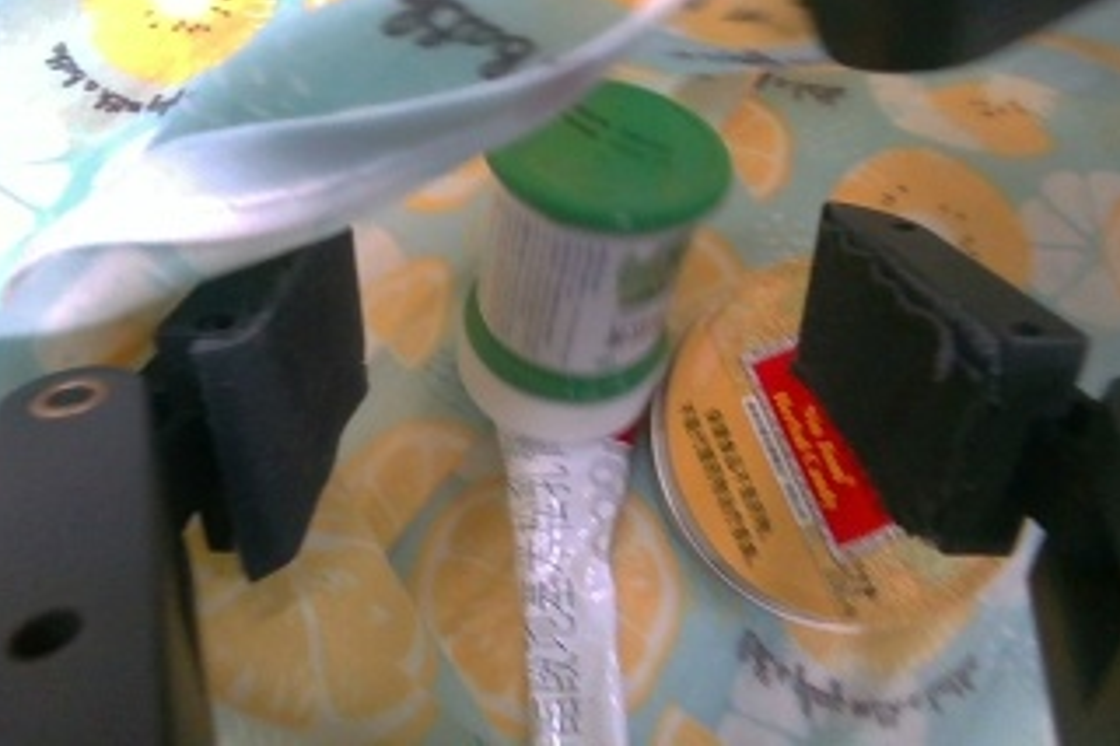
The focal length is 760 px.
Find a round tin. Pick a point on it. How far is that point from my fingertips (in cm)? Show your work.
Where the fingertips would meet: at (565, 292), depth ≈ 10.8 cm
Round tin: at (785, 527), depth ≈ 13.8 cm
Forward = object depth − fingertip depth = 13.8 − 10.8 = 3.0 cm
Right of the fingertips ≈ 4.1 cm
Down from the fingertips ≈ 4.1 cm
Straight-line distance = √(forward² + right² + down²) = √(3.0² + 4.1² + 4.1²) = 6.5 cm
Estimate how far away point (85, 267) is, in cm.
8.2
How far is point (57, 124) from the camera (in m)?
0.178
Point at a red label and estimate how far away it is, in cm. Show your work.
Pixel: (845, 492)
Edges: (774, 354), (864, 536)
Size in the image = √((864 − 774)² + (536 − 354)²) = 203 px
Real size ≈ 3.7 cm
Depth = focal length × real size ÷ size in the image = 760 × 3.7 ÷ 203 = 13.9 cm
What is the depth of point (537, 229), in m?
0.119
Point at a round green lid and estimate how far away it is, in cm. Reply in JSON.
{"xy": [621, 169], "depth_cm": 11.8}
